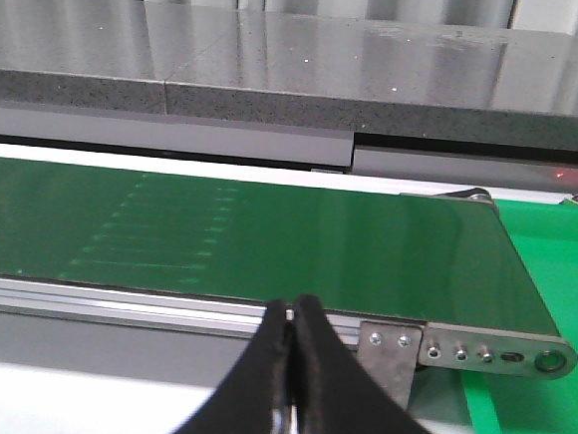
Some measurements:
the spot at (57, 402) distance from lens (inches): 12
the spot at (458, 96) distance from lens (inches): 23
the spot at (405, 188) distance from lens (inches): 23
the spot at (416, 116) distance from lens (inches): 21
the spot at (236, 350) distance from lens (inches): 14
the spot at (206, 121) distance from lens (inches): 23
